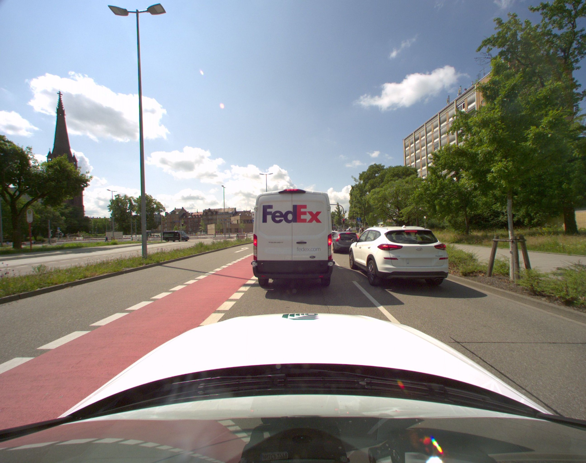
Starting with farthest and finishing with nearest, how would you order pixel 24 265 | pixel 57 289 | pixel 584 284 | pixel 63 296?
1. pixel 24 265
2. pixel 57 289
3. pixel 63 296
4. pixel 584 284

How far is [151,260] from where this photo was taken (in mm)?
10263

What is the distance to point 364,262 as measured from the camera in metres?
6.97

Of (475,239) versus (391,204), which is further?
(391,204)

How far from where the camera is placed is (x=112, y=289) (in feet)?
19.3

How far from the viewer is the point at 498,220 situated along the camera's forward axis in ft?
81.8

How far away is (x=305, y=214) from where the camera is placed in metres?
5.33

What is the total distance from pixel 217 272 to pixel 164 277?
1.70 m

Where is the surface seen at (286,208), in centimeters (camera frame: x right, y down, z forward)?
(-25, -52, 536)

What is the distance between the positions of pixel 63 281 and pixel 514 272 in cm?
1183

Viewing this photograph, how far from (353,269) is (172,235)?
1755 inches

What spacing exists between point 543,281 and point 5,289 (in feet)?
40.6

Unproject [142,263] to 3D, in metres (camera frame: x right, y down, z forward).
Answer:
(-6.92, 1.46, 9.81)

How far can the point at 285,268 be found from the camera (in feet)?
17.0

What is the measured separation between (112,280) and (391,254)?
854 centimetres

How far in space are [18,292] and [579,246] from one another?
63.1 ft

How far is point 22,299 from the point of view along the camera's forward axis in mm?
5012

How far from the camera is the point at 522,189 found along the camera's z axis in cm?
1369

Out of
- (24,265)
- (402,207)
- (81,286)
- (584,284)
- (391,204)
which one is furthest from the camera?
(402,207)

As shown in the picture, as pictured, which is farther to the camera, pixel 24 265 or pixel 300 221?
pixel 24 265

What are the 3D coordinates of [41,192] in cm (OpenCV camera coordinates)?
(-2617, -378, 2246)

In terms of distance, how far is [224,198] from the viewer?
5350cm

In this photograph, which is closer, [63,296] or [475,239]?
[63,296]
